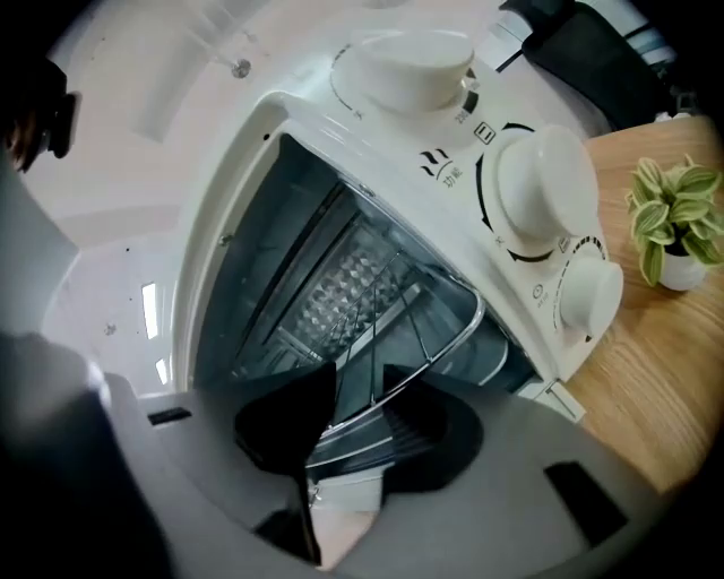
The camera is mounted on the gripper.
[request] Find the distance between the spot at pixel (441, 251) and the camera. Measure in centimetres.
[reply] 5.8cm
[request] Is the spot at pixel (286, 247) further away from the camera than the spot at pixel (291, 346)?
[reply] no
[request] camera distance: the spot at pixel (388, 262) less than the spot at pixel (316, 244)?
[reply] no
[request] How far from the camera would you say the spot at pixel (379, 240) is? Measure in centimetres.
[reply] 28.8cm
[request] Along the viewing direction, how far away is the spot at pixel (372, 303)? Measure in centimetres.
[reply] 32.5cm
